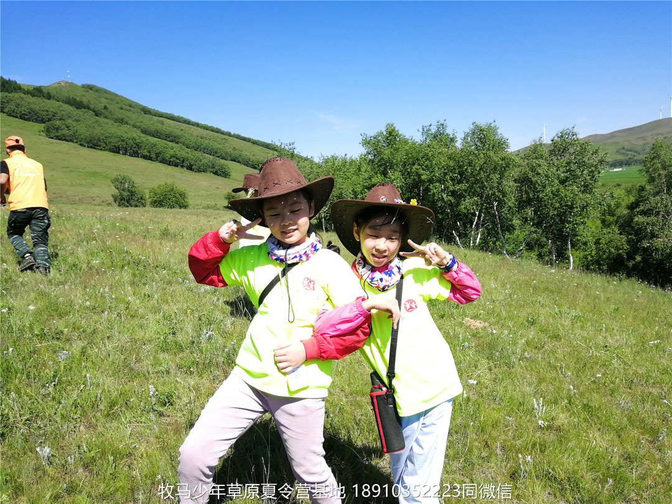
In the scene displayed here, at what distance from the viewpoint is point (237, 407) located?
2576mm

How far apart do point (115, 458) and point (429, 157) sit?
52.9 meters

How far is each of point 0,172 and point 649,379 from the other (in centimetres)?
1280

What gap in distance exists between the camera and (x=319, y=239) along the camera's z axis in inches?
116

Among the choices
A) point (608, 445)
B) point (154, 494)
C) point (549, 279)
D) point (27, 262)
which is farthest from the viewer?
point (549, 279)

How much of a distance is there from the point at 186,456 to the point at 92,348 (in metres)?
3.84

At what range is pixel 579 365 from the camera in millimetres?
6020

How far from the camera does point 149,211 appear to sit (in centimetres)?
3170

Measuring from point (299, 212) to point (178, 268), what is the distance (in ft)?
24.6

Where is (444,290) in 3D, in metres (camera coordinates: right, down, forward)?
(0.86, 0.30, 2.96)

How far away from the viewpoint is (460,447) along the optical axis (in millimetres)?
3959

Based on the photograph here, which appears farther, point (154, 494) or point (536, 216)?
point (536, 216)

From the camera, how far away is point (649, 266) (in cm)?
4728

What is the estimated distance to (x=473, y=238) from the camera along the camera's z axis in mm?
56969

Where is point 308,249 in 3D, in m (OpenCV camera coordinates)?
(-0.20, -0.02, 2.76)

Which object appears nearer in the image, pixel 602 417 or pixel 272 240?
pixel 272 240

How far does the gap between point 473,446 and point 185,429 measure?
10.1ft

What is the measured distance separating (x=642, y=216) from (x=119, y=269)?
5299cm

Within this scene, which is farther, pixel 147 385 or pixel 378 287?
pixel 147 385

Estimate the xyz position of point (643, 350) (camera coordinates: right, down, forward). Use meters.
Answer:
(5.55, 1.78, 6.78)

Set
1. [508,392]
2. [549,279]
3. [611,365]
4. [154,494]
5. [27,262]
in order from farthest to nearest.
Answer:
[549,279] > [27,262] > [611,365] > [508,392] > [154,494]

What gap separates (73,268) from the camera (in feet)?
27.5

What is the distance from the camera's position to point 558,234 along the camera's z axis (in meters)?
49.1
